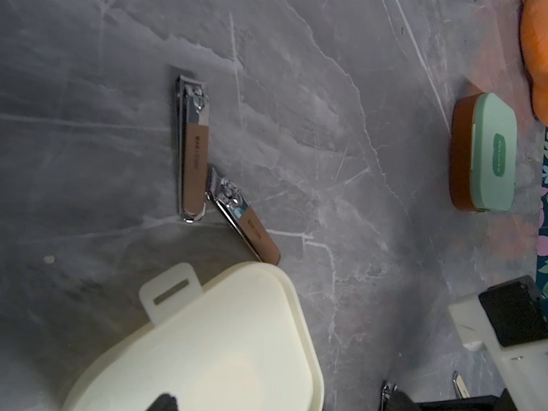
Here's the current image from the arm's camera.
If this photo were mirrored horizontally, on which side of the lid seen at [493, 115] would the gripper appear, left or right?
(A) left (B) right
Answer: B
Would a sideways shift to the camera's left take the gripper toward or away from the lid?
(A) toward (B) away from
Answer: B
